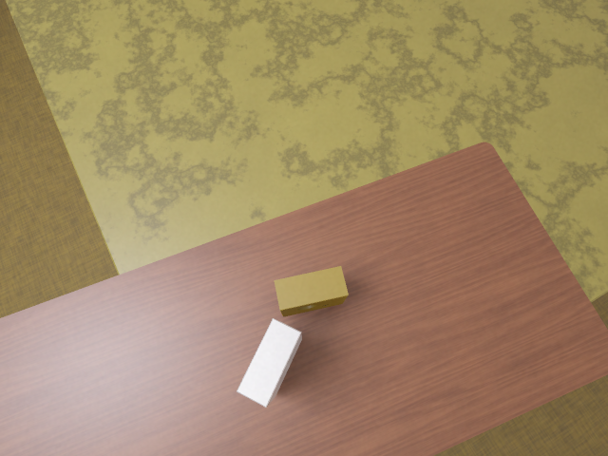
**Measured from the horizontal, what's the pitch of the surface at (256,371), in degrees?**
Approx. 0°

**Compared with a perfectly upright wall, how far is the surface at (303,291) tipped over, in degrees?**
Approx. 90°

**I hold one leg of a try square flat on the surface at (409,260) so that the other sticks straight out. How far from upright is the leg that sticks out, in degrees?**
Approx. 0°

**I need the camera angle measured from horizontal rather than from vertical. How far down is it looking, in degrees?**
Approx. 71°

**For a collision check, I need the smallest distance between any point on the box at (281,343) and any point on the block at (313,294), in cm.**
Approx. 1.2cm

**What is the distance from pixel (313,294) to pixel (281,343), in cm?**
Approx. 7.0cm

